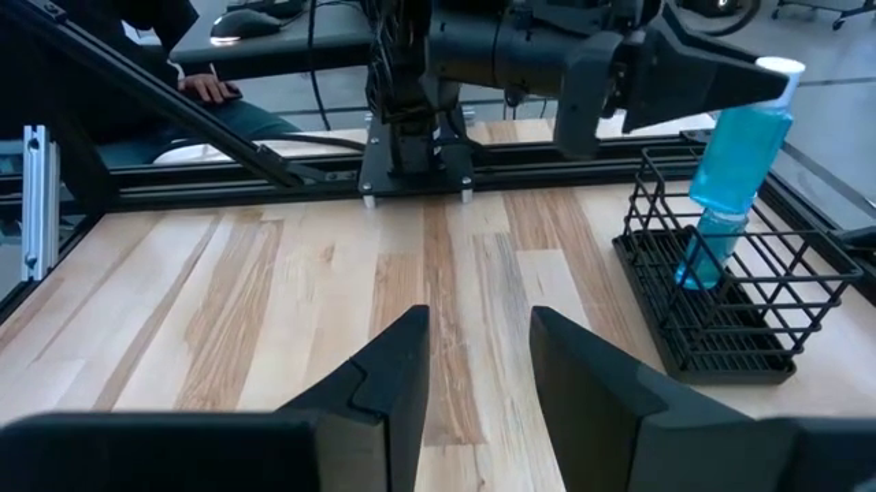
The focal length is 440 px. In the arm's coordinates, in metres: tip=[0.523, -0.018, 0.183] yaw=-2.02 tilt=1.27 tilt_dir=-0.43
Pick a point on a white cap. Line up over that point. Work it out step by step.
White cap: pixel (782, 75)
Spot straight below the gripper: below the image
Offset right in the image ≈ 0.168 m
Offset up in the image ≈ 0.159 m
Image right, in the arm's axes = (cos(yaw), sin(yaw)) = (cos(-2.02), sin(-2.02)) = (-0.434, -0.901)
Image up, in the arm's axes = (-sin(yaw), cos(yaw)) = (0.901, -0.434)
Move = offset right × image right + offset up × image up = 0.168 × (-0.434, -0.901) + 0.159 × (0.901, -0.434) = (0.070, -0.220) m
Target = tip + move = (0.523, -0.018) + (0.070, -0.220) = (0.593, -0.238) m
Length of the move = √(0.070² + (-0.220)²) = 0.231 m
Lined up before moving (within 0.02 m)? 0.231 ≥ 0.02, so no
